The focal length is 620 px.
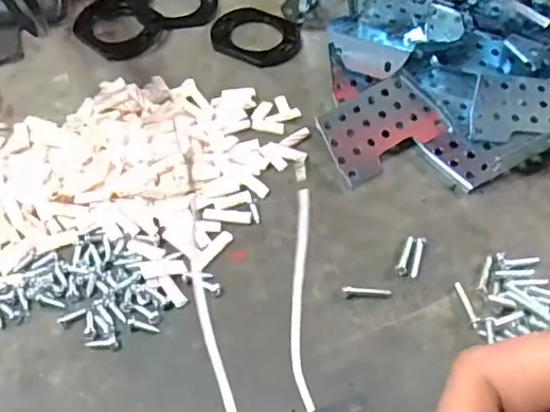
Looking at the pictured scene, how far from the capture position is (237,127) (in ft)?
1.152

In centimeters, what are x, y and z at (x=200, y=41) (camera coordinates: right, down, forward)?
(-4.9, -10.8, 40.4)

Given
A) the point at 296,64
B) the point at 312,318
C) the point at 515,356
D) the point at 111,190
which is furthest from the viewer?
the point at 296,64

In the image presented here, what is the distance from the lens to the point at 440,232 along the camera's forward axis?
0.317m

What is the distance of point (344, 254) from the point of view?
30.6 cm

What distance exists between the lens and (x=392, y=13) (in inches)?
15.59

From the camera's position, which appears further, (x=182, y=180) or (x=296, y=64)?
(x=296, y=64)

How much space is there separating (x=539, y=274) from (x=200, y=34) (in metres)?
0.254

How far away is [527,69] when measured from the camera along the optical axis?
354mm

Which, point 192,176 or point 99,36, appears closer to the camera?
point 192,176

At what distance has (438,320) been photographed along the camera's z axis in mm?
285

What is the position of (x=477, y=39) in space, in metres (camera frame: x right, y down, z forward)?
(0.119, -0.098, 0.364)

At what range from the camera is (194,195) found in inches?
12.48

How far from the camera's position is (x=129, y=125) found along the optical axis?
33.8 centimetres

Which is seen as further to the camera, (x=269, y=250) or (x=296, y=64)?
(x=296, y=64)

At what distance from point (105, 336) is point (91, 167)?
0.304 ft

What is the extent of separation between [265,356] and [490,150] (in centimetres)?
16.9

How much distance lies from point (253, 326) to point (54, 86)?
7.93 inches

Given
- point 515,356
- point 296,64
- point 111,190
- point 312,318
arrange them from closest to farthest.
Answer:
point 515,356, point 312,318, point 111,190, point 296,64

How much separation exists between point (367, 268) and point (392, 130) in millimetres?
88

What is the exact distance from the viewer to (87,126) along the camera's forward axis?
1.124 feet

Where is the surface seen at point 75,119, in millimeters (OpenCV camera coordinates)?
(-114, -50, 350)

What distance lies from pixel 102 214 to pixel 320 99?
0.151 metres
